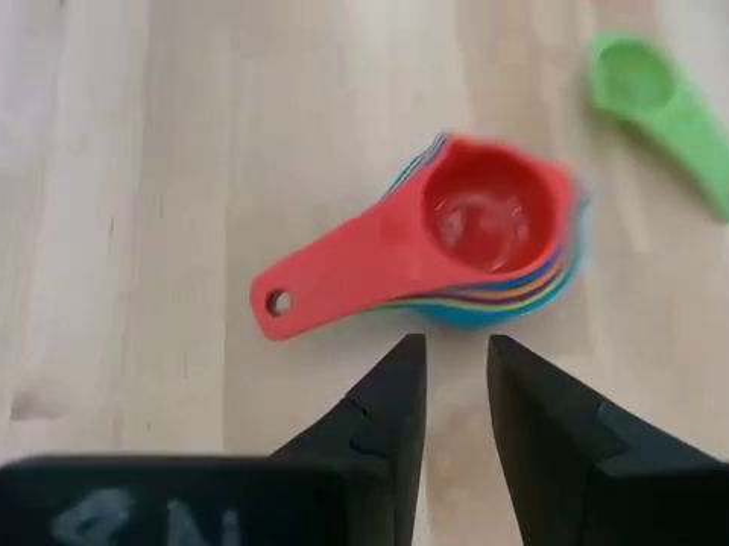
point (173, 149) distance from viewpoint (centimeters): 27.5
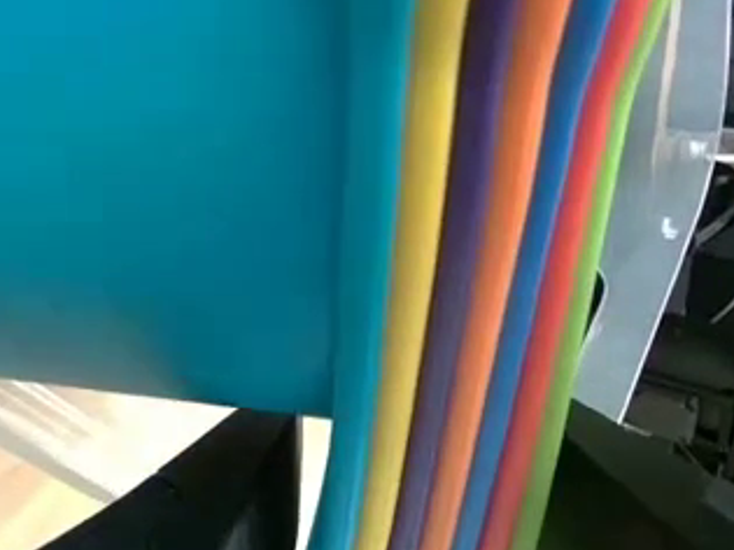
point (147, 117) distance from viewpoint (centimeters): 6.9
